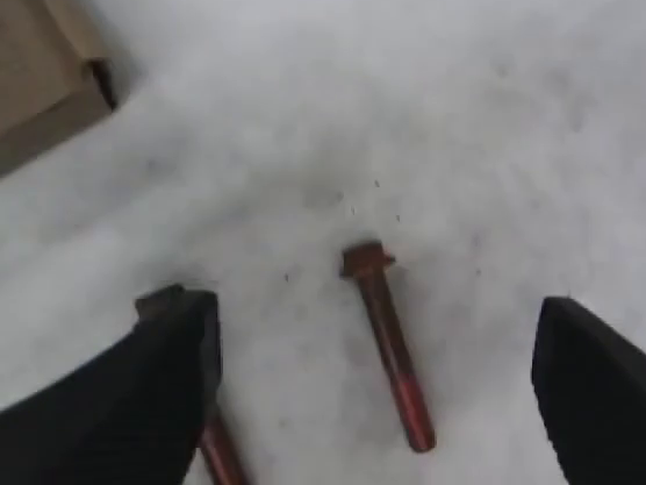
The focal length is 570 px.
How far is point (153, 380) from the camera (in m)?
0.087
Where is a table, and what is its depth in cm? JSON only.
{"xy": [523, 66], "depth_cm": 24.2}
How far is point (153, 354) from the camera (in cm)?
8.9
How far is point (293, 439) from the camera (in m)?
0.197
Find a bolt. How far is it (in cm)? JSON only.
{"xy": [389, 352], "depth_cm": 19.9}
